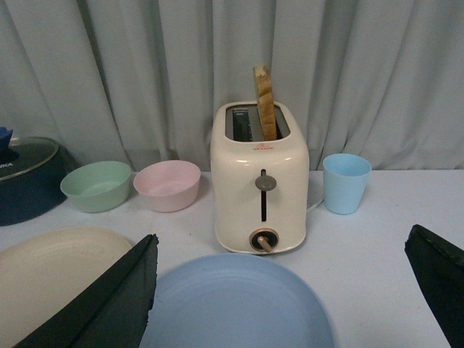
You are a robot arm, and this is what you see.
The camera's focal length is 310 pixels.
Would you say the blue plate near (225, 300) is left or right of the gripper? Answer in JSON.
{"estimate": "left"}
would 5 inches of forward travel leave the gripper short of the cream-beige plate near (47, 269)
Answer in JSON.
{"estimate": true}
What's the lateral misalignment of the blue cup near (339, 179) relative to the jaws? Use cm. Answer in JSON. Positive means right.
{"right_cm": 13.9}
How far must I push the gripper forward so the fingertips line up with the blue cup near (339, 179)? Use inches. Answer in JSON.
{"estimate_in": 13.0}
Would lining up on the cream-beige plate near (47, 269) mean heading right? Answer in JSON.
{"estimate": false}
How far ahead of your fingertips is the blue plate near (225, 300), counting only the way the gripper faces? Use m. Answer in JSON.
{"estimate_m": 0.163}
